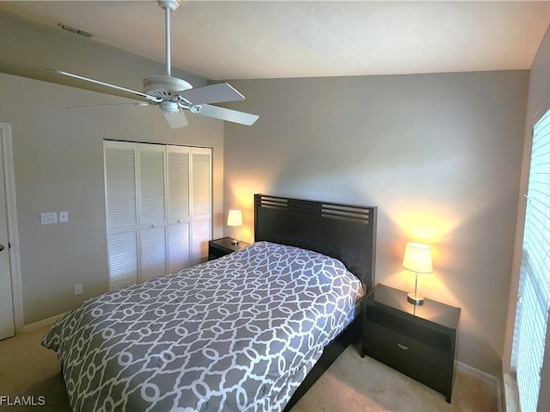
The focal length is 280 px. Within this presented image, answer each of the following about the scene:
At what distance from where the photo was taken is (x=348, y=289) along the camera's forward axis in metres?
2.57

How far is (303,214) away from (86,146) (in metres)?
2.48

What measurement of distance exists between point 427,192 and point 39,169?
144 inches

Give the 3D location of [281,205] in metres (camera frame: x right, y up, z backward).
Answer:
(0.08, 0.01, -3.51)

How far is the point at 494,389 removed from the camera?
222cm

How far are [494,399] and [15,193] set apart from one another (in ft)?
14.5

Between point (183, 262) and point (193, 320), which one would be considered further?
point (183, 262)

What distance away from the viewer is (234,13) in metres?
1.81

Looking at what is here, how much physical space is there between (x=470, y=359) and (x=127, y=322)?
280 centimetres

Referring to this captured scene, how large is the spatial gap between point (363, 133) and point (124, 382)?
8.98 feet

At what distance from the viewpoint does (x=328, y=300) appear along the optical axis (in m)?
2.32

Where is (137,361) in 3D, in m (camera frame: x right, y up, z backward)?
(-0.77, -0.86, -1.54)

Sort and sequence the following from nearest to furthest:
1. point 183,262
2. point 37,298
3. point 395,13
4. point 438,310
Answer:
point 395,13 → point 438,310 → point 37,298 → point 183,262

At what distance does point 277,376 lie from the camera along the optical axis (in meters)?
1.70

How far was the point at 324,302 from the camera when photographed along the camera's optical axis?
2.28 metres

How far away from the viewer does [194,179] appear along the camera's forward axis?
397cm

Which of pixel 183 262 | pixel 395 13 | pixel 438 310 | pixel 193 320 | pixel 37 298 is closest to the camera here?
pixel 395 13

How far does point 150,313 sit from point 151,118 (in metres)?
2.41

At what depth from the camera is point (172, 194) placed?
3.75m

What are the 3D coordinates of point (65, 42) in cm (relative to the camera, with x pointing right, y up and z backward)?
(-212, 166, -282)

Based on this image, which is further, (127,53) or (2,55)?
(127,53)

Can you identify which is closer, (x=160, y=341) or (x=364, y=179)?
(x=160, y=341)

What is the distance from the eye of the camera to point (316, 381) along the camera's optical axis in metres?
2.26
